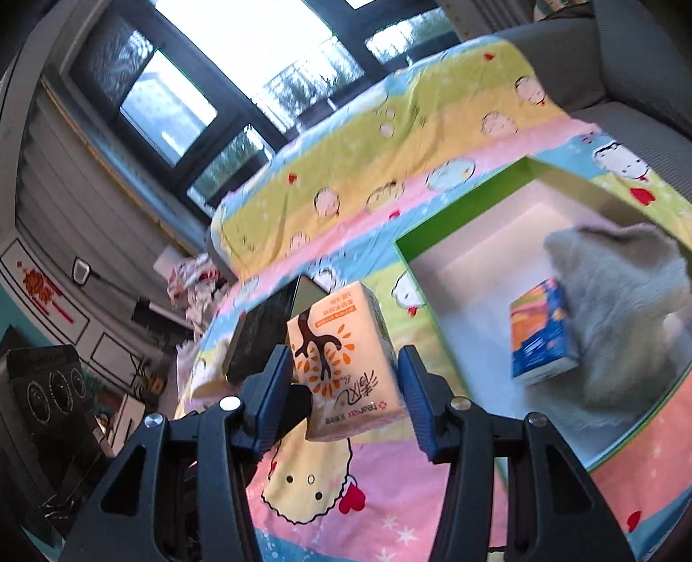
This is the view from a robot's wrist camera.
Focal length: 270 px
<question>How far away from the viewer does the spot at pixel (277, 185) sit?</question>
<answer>around 63.5 cm</answer>
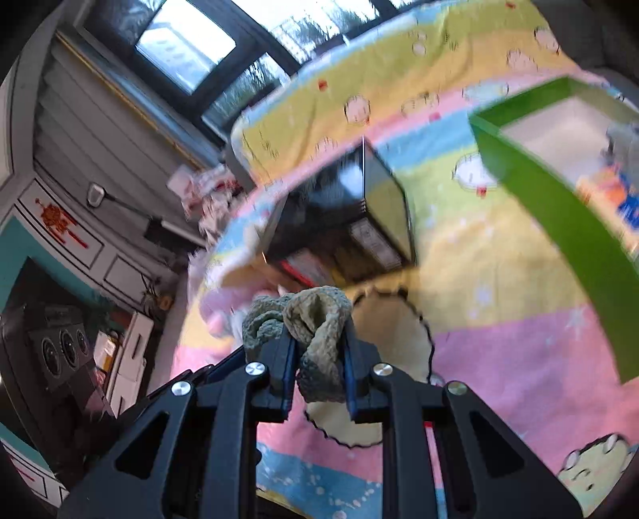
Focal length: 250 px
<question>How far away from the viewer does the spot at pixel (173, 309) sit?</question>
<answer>around 194.4 cm</answer>
